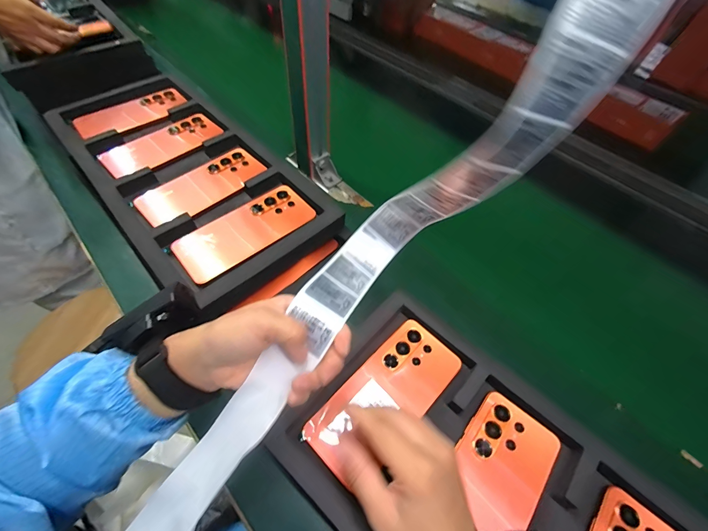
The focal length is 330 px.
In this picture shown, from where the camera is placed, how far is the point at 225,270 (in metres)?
0.380

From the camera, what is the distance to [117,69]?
61.2 centimetres

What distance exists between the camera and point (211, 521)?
0.420 metres

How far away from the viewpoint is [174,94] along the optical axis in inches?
22.81

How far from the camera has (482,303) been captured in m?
0.515

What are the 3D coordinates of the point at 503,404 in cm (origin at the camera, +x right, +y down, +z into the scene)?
(15.2, 14.2, 33.2)

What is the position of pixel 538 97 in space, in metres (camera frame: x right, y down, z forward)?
(0.094, -0.085, 0.166)

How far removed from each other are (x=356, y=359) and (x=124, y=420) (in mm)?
211

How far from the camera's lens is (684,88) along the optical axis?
85.3cm

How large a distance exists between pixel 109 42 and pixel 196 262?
1.735 ft

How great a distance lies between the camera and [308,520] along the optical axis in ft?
1.012

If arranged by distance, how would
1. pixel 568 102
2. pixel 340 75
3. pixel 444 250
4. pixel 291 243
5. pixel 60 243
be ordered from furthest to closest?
pixel 340 75, pixel 60 243, pixel 444 250, pixel 291 243, pixel 568 102

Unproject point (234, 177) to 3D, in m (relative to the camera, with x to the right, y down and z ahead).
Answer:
(-0.174, -0.127, 0.474)

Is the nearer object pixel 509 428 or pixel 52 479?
pixel 52 479

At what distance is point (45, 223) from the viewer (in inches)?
25.12

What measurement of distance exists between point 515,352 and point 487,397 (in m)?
0.157

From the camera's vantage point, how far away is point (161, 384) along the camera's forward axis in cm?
24.6

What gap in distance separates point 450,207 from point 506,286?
0.301 metres

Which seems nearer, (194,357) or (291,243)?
(194,357)

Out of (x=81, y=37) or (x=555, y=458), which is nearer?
(x=555, y=458)

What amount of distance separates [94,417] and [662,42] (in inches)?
63.35

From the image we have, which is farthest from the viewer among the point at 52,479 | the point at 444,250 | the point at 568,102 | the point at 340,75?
the point at 340,75

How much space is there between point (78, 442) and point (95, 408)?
0.022 m
